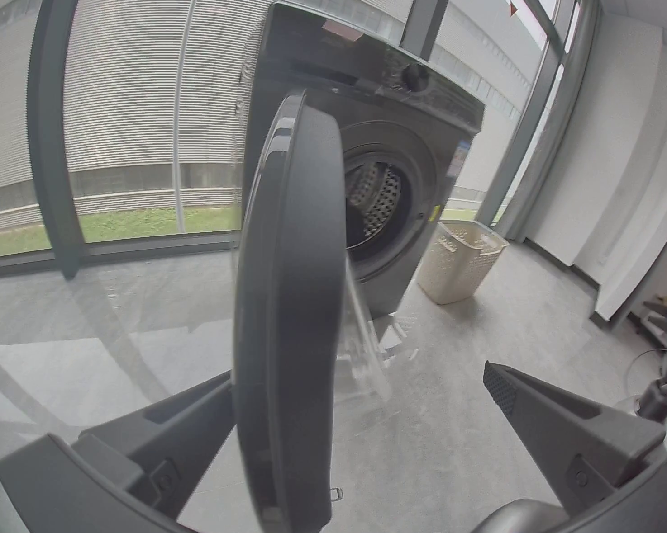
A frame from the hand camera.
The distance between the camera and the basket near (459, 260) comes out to 88.8 cm.
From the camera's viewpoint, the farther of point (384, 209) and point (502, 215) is point (502, 215).
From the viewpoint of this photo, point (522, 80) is 111.0 cm away.
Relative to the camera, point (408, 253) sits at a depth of 72.2 cm.
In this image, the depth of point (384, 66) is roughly 32.5 cm.
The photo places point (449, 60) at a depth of 87.7 cm.
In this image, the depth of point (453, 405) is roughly 65.5 cm.
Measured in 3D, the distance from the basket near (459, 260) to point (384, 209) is 45.7 cm.
